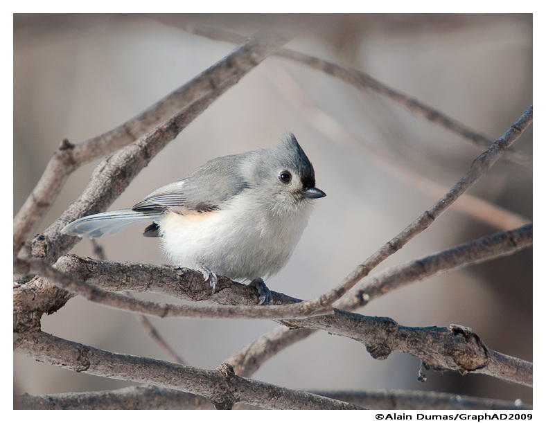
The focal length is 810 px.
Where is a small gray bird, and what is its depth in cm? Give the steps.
Pixel: (226, 214)
Edges: (62, 231), (324, 194)
Size in the image = √((324 − 62)² + (231 − 194)²) = 265 px
Real size ≈ 14.2 cm
Distance = focal length × real size / size in the image = 810 × 14.2 / 265 = 43.4 cm
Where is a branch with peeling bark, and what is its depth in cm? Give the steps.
Pixel: (229, 293)
Edges: (17, 235), (530, 363)
Size in the image = √((530 − 17)² + (363 − 235)²) = 529 px
Real size ≈ 24.5 cm
Distance = focal length × real size / size in the image = 810 × 24.5 / 529 = 37.5 cm
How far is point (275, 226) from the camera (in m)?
0.432
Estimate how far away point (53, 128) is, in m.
0.460
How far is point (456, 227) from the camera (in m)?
0.558
